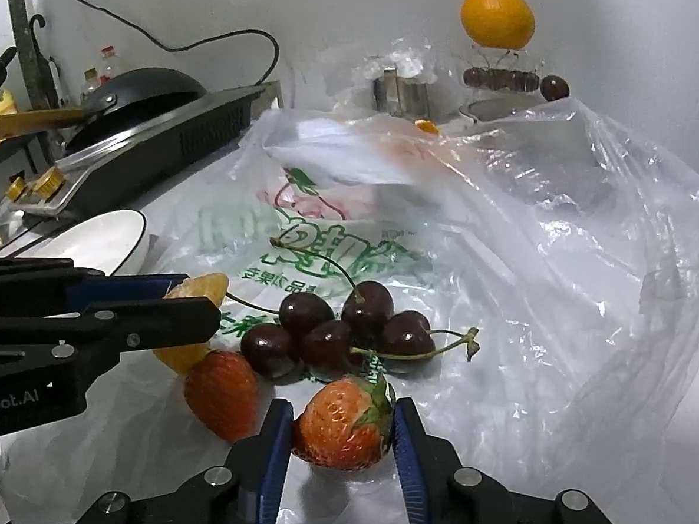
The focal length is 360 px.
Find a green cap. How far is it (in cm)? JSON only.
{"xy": [343, 428], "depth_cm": 10.4}
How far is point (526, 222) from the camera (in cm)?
13.1
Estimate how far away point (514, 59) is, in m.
0.328
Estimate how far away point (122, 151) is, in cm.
32.8
